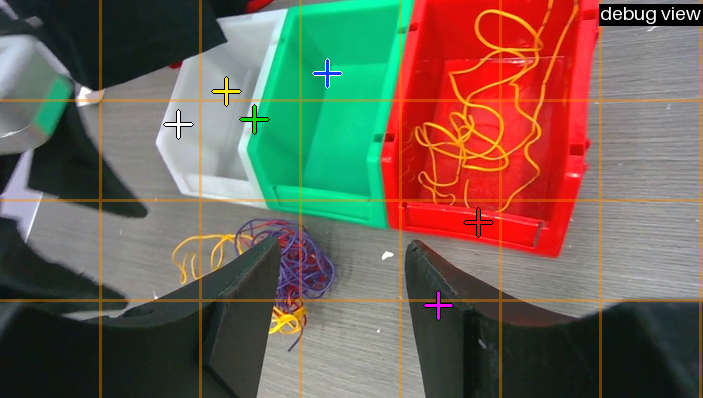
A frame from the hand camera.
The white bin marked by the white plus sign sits 0.367 m from the camera.
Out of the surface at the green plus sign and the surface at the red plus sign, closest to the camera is the surface at the red plus sign.
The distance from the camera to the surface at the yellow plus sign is 0.417 m.
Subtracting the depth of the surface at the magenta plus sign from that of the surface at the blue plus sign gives 0.286 m.
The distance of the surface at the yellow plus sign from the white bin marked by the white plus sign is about 0.078 m.
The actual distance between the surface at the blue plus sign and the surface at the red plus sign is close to 0.231 m.
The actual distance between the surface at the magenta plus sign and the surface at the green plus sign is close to 0.258 m.
